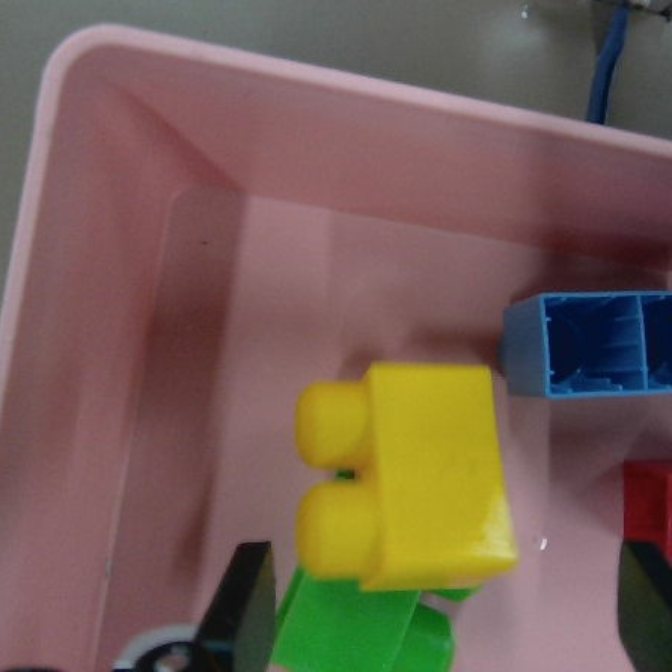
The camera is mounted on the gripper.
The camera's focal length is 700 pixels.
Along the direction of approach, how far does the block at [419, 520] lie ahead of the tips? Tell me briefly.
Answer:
To be level with the block at [419, 520], the gripper must still advance 3.1 cm.
